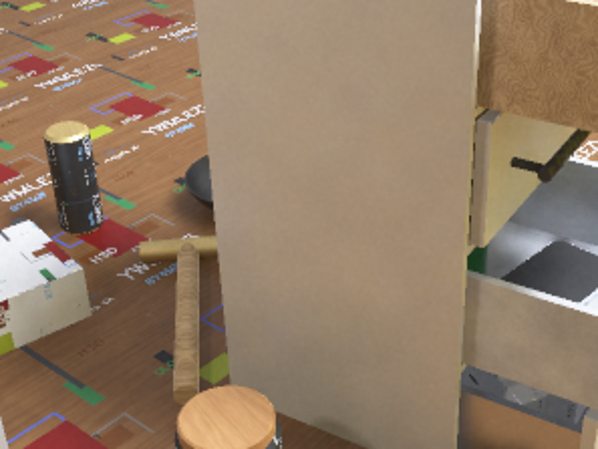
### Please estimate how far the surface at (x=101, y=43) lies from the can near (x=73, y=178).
about 65.1 centimeters

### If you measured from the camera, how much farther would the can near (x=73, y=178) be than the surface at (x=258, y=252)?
about 33.5 centimeters

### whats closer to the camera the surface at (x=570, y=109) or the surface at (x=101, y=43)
the surface at (x=570, y=109)

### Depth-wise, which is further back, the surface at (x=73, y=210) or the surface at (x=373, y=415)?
the surface at (x=73, y=210)

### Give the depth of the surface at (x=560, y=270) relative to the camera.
about 94.3 centimeters

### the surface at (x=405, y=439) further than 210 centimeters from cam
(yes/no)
no

